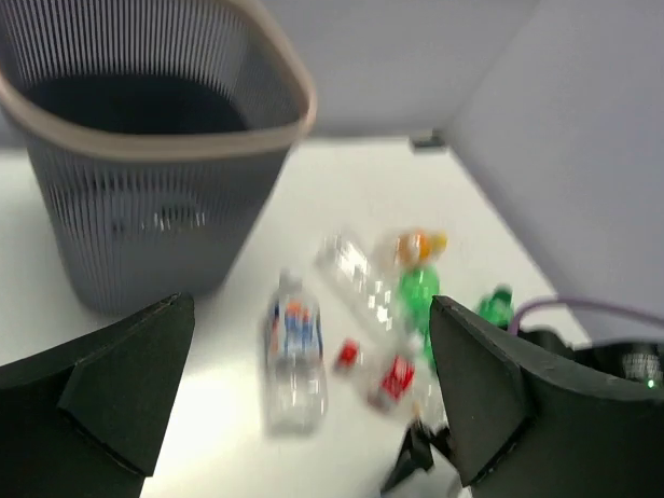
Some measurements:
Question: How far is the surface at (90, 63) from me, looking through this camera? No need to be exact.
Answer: The estimated depth of the surface at (90, 63) from the camera is 44 cm.

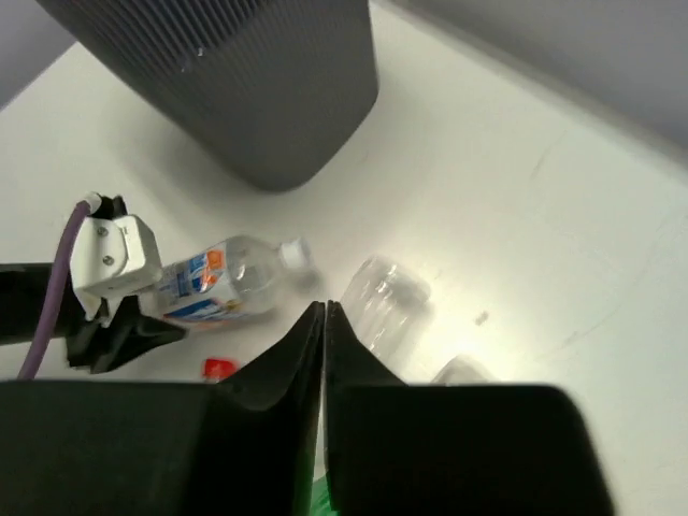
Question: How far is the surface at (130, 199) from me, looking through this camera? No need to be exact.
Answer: The estimated depth of the surface at (130, 199) from the camera is 52 cm.

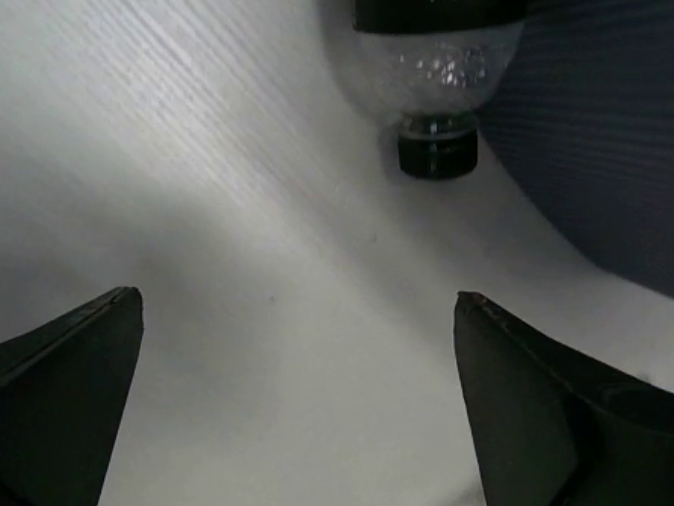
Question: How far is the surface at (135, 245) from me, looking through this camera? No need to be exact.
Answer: The estimated depth of the surface at (135, 245) from the camera is 22 cm.

